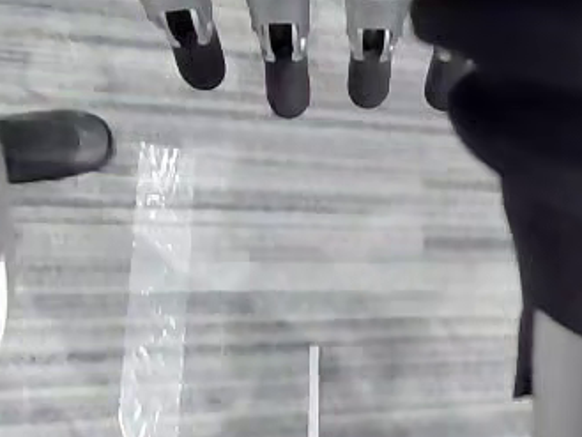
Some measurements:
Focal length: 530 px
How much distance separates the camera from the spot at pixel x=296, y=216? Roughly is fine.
The spot at pixel x=296, y=216 has a depth from the camera of 56cm.
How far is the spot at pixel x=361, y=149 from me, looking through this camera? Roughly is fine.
Measured from the camera, the spot at pixel x=361, y=149 is 57cm away.
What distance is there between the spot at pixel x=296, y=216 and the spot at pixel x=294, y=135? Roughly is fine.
The 3D distance between the spot at pixel x=296, y=216 and the spot at pixel x=294, y=135 comes to 9cm.
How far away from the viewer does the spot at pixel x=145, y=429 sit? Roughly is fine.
The picture puts the spot at pixel x=145, y=429 at a depth of 54cm.
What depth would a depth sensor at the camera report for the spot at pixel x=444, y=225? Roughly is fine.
In camera coordinates, the spot at pixel x=444, y=225 has a depth of 58cm.
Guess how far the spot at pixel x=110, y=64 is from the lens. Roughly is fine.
The camera sees the spot at pixel x=110, y=64 at a depth of 53cm.
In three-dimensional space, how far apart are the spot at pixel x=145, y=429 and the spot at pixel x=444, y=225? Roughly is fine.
The distance from the spot at pixel x=145, y=429 to the spot at pixel x=444, y=225 is 36cm.
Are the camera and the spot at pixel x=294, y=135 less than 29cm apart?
No.
